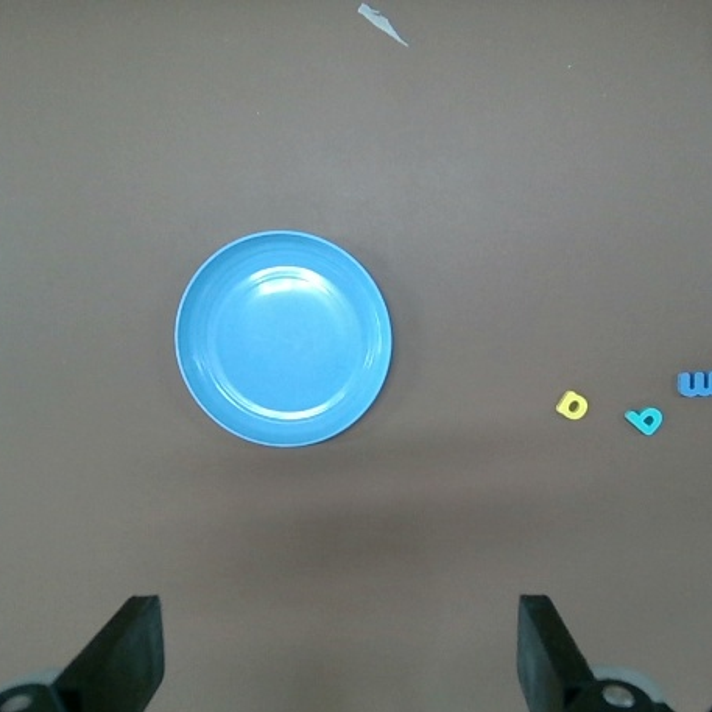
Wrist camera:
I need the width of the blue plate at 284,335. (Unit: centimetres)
19.5 cm.
